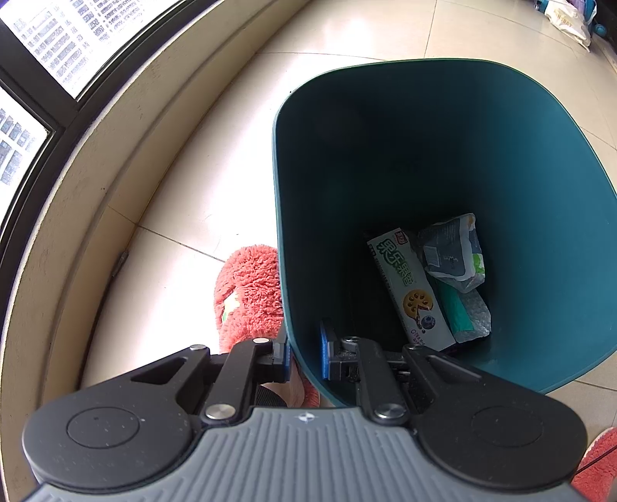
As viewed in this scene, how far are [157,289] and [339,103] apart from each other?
453 mm

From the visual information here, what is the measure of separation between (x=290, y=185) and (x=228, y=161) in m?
0.446

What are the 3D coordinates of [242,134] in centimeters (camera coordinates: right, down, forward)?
(-14.1, -26.7, 56.1)

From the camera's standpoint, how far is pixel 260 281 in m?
0.341

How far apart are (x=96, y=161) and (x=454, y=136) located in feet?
1.834

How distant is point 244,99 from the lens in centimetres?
60.4

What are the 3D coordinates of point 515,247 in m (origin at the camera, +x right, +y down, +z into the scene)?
(0.223, -0.014, 0.252)

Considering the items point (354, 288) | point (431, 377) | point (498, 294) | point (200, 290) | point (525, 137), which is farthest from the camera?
point (200, 290)

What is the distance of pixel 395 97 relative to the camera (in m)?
0.188

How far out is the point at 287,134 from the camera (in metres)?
0.158

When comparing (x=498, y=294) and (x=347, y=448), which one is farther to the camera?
(x=498, y=294)

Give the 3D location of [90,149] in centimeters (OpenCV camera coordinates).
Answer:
(-39.4, -20.0, 37.9)

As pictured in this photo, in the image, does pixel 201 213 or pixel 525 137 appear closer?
pixel 525 137

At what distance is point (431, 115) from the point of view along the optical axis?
0.671 feet

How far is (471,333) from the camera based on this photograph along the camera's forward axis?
0.312 metres

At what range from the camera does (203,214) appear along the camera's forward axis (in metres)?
0.511

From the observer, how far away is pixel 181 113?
54.6 centimetres

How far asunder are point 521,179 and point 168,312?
1.772 ft

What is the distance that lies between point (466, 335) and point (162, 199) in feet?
1.975

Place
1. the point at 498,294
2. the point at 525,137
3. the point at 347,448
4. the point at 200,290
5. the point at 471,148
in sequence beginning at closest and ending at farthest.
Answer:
the point at 347,448 → the point at 525,137 → the point at 471,148 → the point at 498,294 → the point at 200,290

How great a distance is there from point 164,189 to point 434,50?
0.767 metres

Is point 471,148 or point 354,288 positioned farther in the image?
point 354,288

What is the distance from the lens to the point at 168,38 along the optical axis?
1.461 ft
